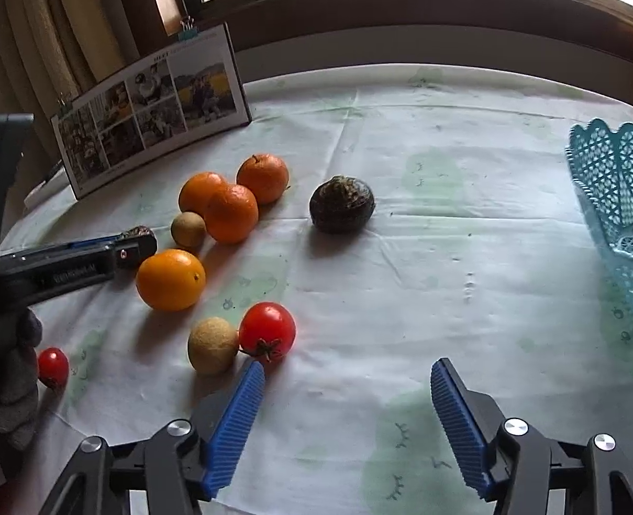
Estimate the camera's range to the spot at pixel column 427, row 448. Report lengths in millimeters. Format: JSON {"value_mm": 104}
How much is the distance from the spot at pixel column 427, row 448 to the spot at pixel column 231, row 214, in millimeters? Format: JSON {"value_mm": 169}
Depth of the spot at pixel column 464, row 369 from the viewer, in millimeters? Format: JSON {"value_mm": 122}
Tell me the distance from the viewpoint to the spot at pixel column 376, row 252. Report lengths in millimeters. Format: JSON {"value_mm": 181}
